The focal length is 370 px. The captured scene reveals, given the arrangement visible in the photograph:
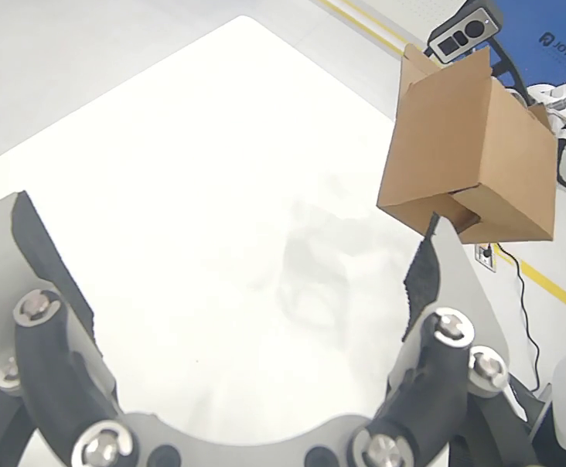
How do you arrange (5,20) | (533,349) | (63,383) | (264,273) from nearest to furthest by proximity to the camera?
(63,383) < (264,273) < (5,20) < (533,349)

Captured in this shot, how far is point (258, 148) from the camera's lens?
0.564m

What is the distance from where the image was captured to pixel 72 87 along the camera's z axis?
1.220 m

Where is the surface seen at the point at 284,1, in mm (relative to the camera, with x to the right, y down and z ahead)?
(16, -1629, 2468)

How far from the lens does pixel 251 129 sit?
1.903ft

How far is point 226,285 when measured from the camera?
415mm

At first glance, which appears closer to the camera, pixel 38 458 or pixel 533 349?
pixel 38 458

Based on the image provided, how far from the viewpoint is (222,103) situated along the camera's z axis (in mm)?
575

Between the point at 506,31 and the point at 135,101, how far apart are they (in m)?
3.099

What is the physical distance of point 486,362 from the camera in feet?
0.280

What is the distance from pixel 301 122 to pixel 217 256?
1.112 ft

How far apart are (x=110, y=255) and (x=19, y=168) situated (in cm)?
13.4

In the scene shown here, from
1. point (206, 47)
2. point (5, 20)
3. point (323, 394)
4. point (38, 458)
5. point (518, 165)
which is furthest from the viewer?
point (5, 20)

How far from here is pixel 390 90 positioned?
2.426 m

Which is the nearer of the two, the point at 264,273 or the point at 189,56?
the point at 264,273

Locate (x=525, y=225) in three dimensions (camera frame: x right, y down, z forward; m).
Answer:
(0.151, -0.005, 0.242)

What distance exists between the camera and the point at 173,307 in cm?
37.0

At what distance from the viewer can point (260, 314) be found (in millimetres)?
419

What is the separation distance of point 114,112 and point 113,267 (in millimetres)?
222

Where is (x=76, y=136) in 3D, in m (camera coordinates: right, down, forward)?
(-0.244, -0.114, 0.408)

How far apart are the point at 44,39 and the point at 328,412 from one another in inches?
62.99

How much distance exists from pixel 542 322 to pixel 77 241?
201.0cm

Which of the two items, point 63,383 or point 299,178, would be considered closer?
point 63,383
